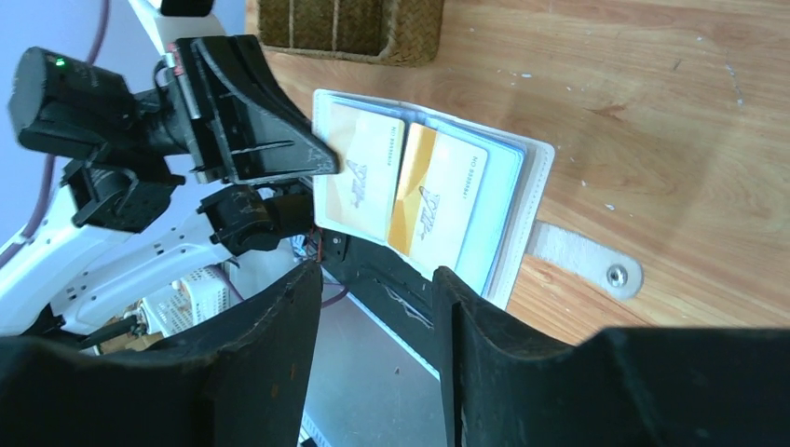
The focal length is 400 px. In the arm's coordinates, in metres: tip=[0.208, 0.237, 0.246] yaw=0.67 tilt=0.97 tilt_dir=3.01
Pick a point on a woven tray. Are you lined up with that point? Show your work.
Woven tray: pixel (374, 32)
Spot straight below the gripper: (514, 222)
Gap right in the image ~ -0.236 m
Gap up in the image ~ 0.148 m
Image right, in the arm's axes = (cos(yaw), sin(yaw)) = (cos(0.67), sin(0.67)) = (0.784, 0.621)
Image up, in the arm's axes = (-sin(yaw), cos(yaw)) = (-0.621, 0.784)
Move = gap right * image right + gap up * image up = -0.236 * (0.784, 0.621) + 0.148 * (-0.621, 0.784) = (-0.277, -0.031) m
Target = tip + move = (0.208, 0.237) + (-0.277, -0.031) = (-0.069, 0.206) m
Distance to move = sqrt((-0.277)**2 + (-0.031)**2) = 0.279 m
Lined up (within 0.02 m)? 0.279 >= 0.02, so no
